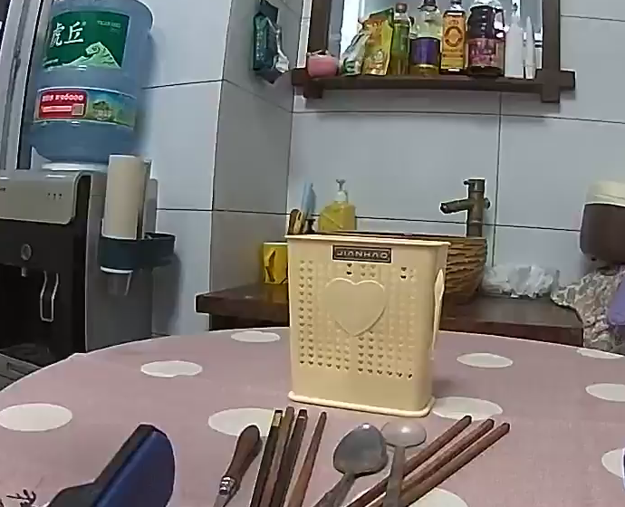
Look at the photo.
point (x=610, y=201) camera range: 1.10 m.
point (x=579, y=147) vs point (x=427, y=267) farther: Point (x=579, y=147).
real distance point (x=579, y=147) to point (x=610, y=201): 0.27 m.
line length point (x=427, y=267) to point (x=341, y=134): 1.15 m.
farther from lens, point (x=514, y=239) or point (x=589, y=290): Point (x=514, y=239).
proximity winner point (x=341, y=134) vs point (x=168, y=158): Point (x=168, y=158).
straight-line distance point (x=589, y=290) to point (x=514, y=239): 0.30 m.
